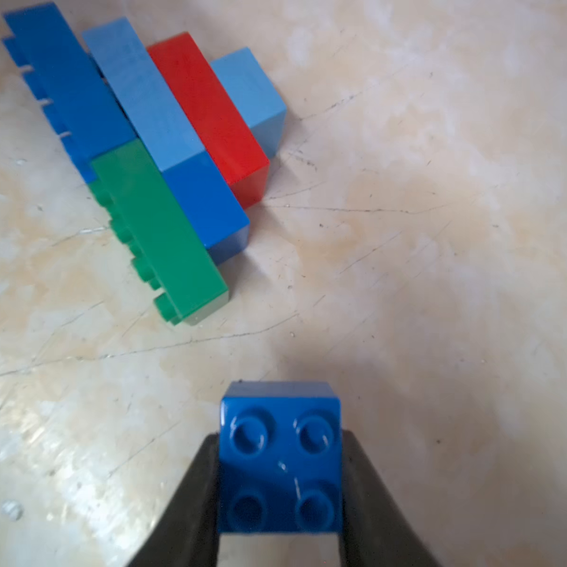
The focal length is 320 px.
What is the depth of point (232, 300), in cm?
14.5
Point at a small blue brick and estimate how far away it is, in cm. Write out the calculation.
Pixel: (280, 422)
Endpoints: (219, 457), (341, 457)
Size in the image = 341 - 219 = 122 px
Actual size ≈ 3.2 cm
Distance from the camera = focal length × actual size / size in the image = 320 × 3.2 / 122 = 8.4 cm
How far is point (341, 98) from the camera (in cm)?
17.7
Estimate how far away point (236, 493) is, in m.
0.083
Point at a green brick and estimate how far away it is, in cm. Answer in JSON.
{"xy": [174, 264], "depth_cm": 11.3}
